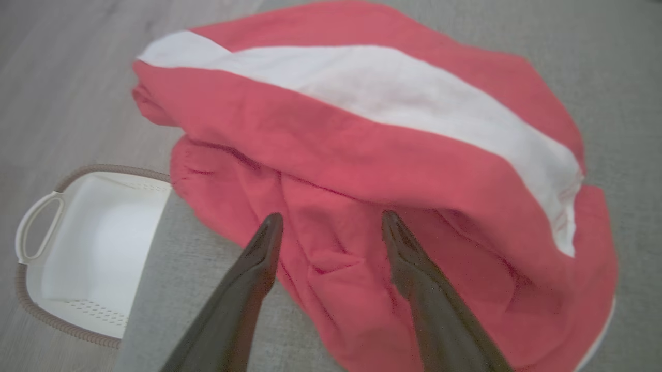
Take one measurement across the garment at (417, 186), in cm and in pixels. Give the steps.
Real size ≈ 22.9 cm
Edge pixels: (173, 186), (592, 186)
Size in the image = 592 − 173 = 419 px
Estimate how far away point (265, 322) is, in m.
0.13
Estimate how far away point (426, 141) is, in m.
0.10
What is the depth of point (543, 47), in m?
0.17
